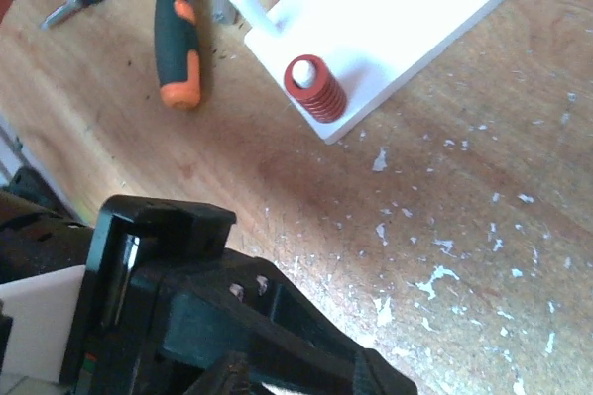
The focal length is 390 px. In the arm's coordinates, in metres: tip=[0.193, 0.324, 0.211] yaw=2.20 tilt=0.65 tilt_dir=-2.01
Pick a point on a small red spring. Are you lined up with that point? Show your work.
Small red spring: at (324, 99)
Spot straight below the gripper: (317, 357)
Error right in the image ≈ -0.037 m
Error up in the image ≈ 0.136 m
Image right, in the arm's axes = (cos(yaw), sin(yaw)) = (cos(2.20), sin(2.20)) = (-0.589, 0.808)
Image up, in the arm's axes = (-sin(yaw), cos(yaw)) = (-0.808, -0.589)
Move = error right × image right + error up × image up = -0.037 × (-0.589, 0.808) + 0.136 × (-0.808, -0.589) = (-0.088, -0.110) m
Goal = tip + move = (0.193, 0.324) + (-0.088, -0.110) = (0.105, 0.214) m
Length of the move = √((-0.088)² + (-0.110)²) = 0.141 m
Lined up (within 0.02 m)? 0.141 ≥ 0.02, so no
